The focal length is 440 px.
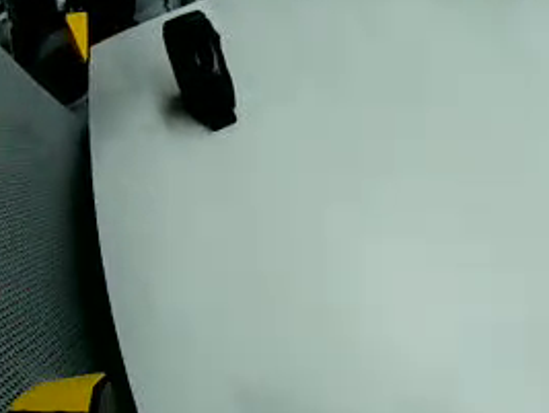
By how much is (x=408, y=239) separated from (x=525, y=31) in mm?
323

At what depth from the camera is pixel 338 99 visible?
363mm

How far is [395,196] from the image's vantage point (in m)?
0.275

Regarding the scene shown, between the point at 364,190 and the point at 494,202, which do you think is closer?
the point at 494,202

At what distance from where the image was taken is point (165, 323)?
247 mm

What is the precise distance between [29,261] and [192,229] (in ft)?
0.404

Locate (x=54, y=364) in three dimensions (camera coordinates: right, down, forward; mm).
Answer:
(-138, 97, 231)

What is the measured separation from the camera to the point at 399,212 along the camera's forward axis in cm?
26.5

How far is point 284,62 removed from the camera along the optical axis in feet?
1.408

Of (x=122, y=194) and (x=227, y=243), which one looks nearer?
(x=227, y=243)

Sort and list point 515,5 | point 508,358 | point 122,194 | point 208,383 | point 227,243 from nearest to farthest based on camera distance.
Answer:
1. point 508,358
2. point 208,383
3. point 227,243
4. point 122,194
5. point 515,5

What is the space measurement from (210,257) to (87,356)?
11.2 centimetres

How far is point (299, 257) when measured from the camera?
25.9cm

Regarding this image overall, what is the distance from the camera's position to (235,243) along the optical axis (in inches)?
10.94

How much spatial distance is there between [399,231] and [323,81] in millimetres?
190

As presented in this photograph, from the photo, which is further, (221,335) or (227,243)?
(227,243)

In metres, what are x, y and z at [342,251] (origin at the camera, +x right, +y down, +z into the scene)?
(0.040, 0.027, 0.255)

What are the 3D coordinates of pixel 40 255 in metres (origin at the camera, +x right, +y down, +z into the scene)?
(-0.174, 0.039, 0.286)

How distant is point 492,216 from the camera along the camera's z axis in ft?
0.805

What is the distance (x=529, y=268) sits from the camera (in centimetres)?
21.5

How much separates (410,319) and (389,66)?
262mm

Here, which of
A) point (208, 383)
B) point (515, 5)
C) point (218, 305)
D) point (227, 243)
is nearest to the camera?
point (208, 383)

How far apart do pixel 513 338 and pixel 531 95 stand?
0.758 ft
